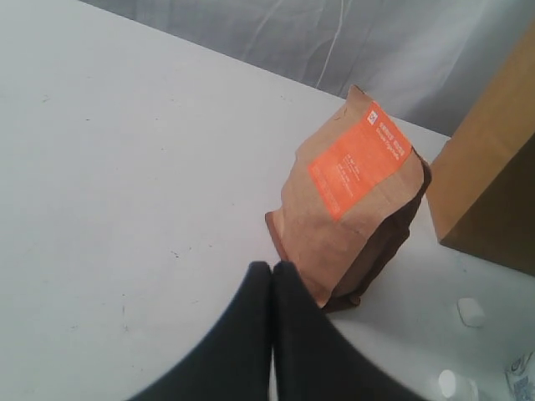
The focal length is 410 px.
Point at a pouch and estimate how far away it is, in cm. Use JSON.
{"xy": [351, 201], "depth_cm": 33.1}
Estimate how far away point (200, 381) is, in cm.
6.4
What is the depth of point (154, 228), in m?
0.393
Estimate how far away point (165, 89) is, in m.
0.587
